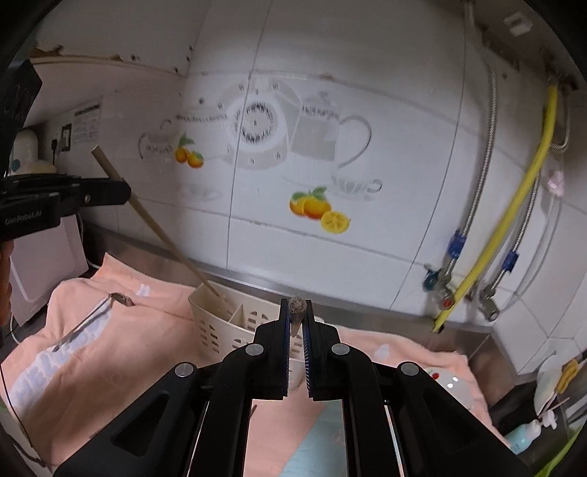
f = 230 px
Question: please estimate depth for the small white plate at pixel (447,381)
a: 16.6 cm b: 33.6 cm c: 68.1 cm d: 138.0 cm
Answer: b: 33.6 cm

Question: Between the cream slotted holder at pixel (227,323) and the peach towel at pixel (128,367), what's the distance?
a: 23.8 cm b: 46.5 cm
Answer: a: 23.8 cm

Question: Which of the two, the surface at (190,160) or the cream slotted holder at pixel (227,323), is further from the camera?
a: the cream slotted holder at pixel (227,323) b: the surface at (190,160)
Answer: b: the surface at (190,160)

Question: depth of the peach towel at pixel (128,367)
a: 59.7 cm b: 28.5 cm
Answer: b: 28.5 cm

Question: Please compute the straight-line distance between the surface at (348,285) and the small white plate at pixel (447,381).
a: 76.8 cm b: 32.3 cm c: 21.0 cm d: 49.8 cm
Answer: b: 32.3 cm

